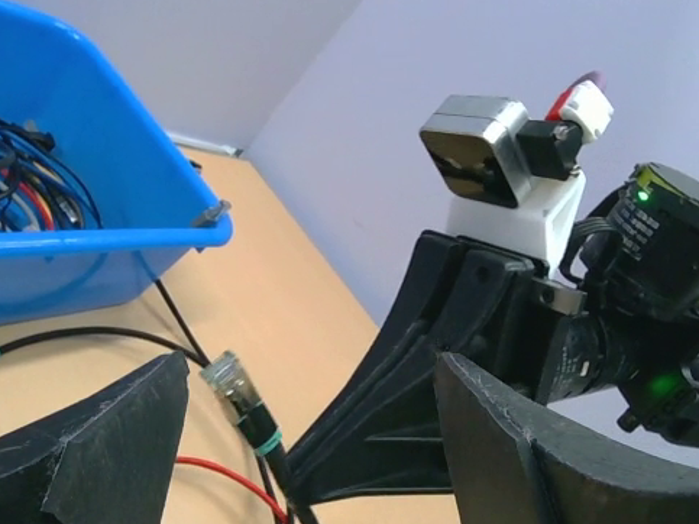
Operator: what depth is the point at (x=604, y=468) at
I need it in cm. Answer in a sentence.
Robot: I'd say 7.0 cm.
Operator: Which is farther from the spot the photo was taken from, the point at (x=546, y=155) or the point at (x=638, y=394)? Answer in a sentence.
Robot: I'd go with the point at (x=638, y=394).
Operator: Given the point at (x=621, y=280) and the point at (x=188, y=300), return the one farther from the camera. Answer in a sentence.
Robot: The point at (x=188, y=300) is deeper.
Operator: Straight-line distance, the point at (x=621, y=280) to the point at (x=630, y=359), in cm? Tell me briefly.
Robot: About 5.6 cm apart.
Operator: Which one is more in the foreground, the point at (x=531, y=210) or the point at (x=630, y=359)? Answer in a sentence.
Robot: The point at (x=531, y=210) is closer to the camera.
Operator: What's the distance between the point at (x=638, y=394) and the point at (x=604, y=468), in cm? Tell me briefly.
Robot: ~26.2 cm
